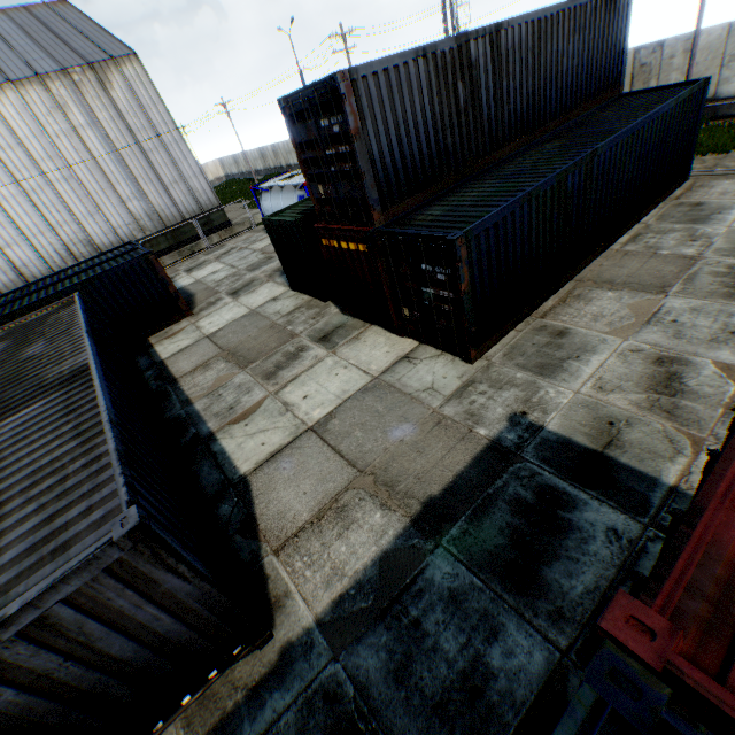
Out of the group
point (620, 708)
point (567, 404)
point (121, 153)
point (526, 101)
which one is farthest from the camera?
point (121, 153)

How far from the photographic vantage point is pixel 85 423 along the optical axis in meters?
5.46

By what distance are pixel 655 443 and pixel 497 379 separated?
2894 millimetres

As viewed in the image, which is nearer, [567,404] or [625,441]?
[625,441]

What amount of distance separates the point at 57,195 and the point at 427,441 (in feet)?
91.9

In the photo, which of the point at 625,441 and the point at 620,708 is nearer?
the point at 620,708

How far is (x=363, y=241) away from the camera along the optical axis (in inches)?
360

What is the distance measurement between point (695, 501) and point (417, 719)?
3.87 meters

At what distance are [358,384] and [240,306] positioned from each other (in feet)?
28.9

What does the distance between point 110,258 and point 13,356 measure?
8.53 metres

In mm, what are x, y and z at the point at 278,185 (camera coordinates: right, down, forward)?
(-4821, -9860, 19906)

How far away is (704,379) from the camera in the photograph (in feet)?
21.4

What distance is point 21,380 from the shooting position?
7.52 metres

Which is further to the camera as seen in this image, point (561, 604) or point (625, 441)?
point (625, 441)

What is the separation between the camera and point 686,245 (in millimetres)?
9977

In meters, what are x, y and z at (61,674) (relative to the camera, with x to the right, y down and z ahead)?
(-2.89, 2.90, 3.47)

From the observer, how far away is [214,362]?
40.0 feet

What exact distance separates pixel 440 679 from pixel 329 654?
1.45m

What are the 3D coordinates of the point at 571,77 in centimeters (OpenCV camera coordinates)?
(634, -902, 1143)

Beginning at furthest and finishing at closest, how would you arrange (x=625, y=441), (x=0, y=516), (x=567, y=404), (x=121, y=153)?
(x=121, y=153)
(x=567, y=404)
(x=625, y=441)
(x=0, y=516)

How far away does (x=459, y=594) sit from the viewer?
4941 mm

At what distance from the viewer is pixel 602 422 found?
252 inches

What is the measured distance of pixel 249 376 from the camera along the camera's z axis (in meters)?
10.9
